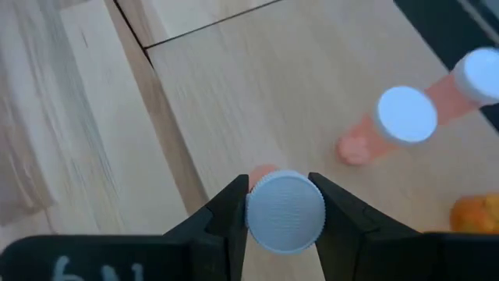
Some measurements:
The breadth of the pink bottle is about 1 inch.
